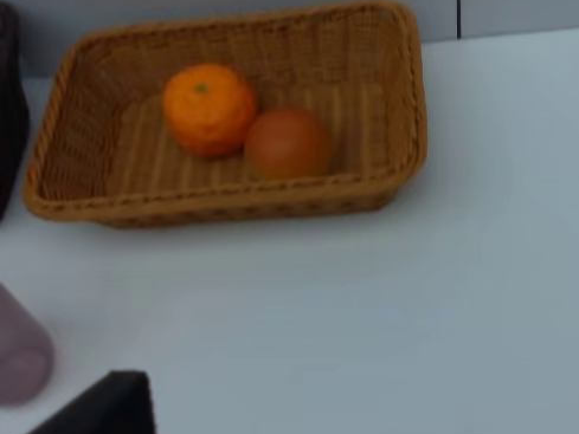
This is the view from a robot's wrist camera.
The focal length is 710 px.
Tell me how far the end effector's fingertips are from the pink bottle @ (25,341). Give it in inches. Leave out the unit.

16.9

